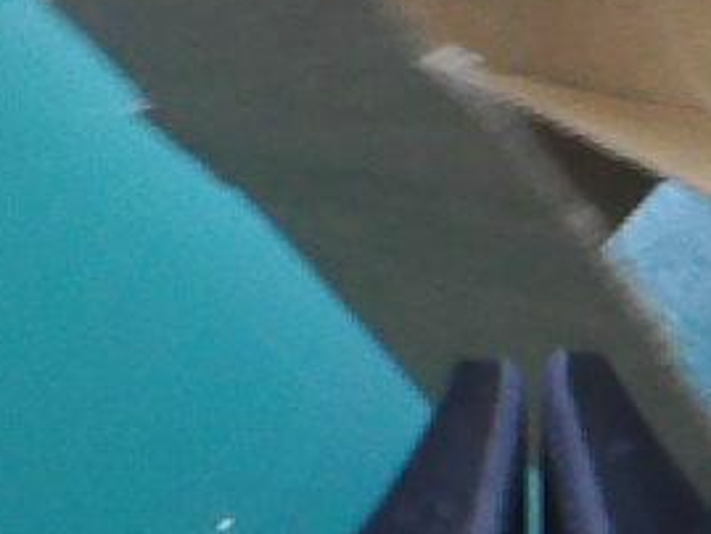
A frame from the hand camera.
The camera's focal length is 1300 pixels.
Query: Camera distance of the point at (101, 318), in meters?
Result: 0.466 m
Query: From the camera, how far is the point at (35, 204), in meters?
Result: 0.499 m
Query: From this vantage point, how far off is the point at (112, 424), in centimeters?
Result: 44.8 cm
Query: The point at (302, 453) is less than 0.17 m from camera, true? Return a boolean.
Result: false
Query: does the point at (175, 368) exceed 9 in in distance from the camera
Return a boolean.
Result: true
